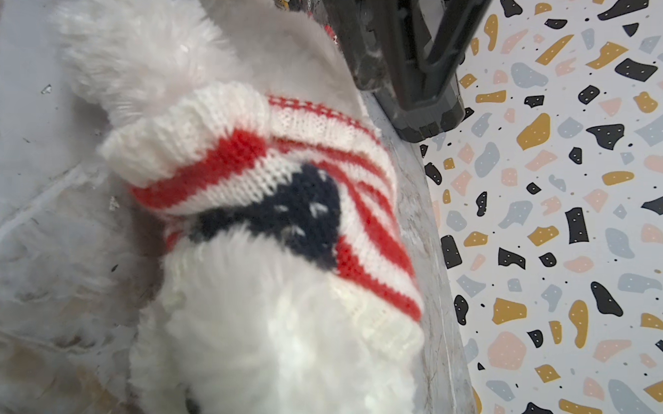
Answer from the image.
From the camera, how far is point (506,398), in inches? I'd estimate 24.6 in.
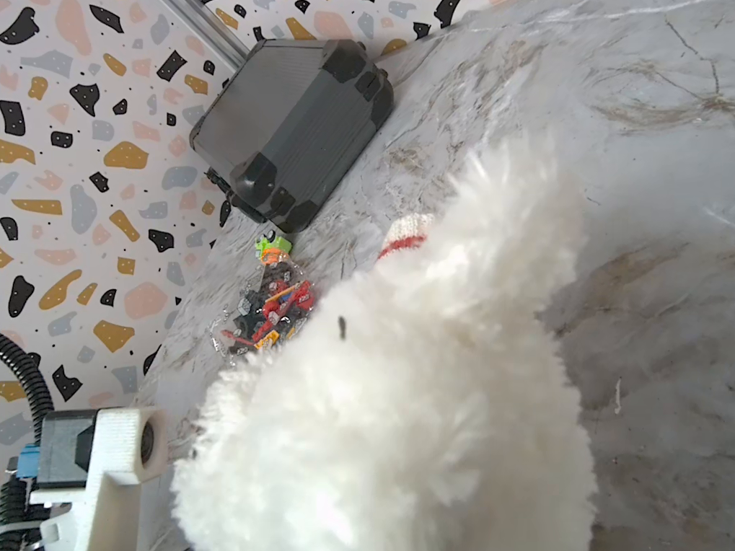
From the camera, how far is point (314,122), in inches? I'd estimate 21.3 in.
